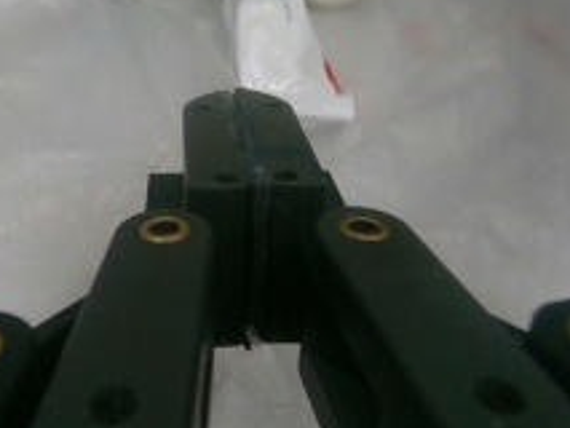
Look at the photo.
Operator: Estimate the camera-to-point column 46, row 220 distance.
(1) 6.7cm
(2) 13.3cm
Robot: 2
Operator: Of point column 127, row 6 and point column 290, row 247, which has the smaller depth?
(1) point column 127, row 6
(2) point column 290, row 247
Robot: 2
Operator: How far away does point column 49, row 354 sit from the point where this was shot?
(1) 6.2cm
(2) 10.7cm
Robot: 1
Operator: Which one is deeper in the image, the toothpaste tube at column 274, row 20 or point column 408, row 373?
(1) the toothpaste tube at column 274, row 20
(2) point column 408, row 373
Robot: 1
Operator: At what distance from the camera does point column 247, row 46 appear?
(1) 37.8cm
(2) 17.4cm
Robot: 2
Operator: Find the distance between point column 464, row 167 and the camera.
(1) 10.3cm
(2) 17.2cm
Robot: 2
